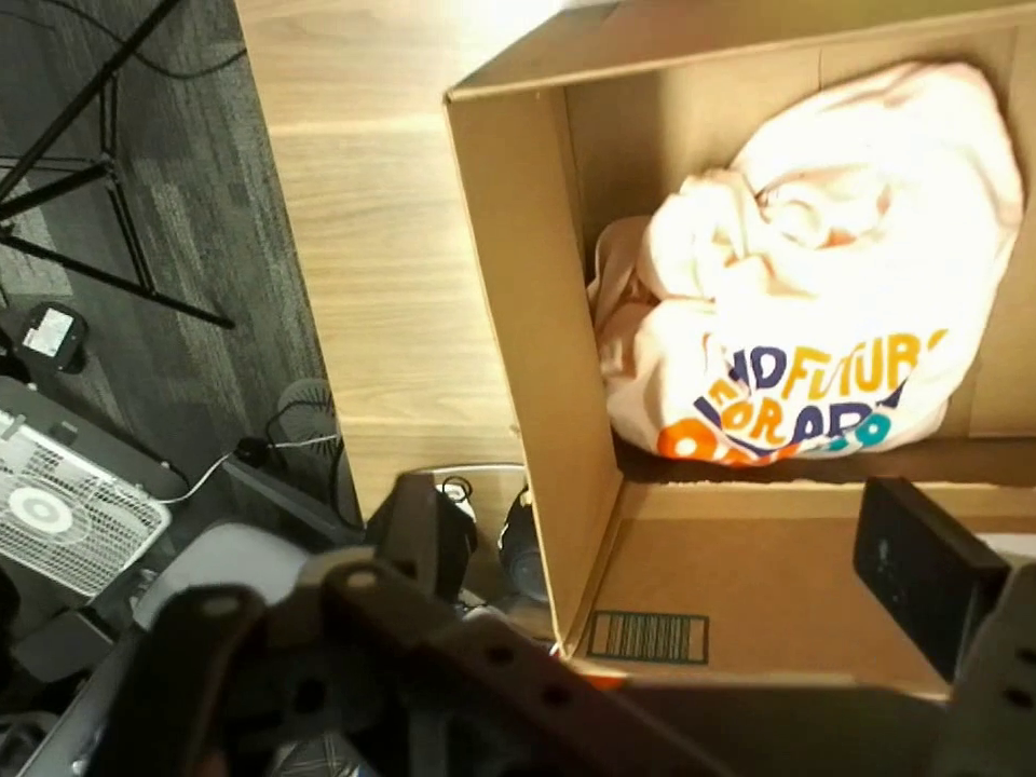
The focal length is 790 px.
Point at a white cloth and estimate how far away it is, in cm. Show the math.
Position in the image: (842, 270)
Edge pixels: (759, 464), (881, 70)
Apparent span = √((881 - 759)² + (464 - 70)²) = 412 px
Actual span ≈ 28.4 cm
Distance from the camera = focal length · actual span / apparent span = 790 · 28.4 / 412 = 54.5 cm
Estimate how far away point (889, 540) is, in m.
0.148
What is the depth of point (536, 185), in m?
0.469
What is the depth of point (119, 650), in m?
1.385
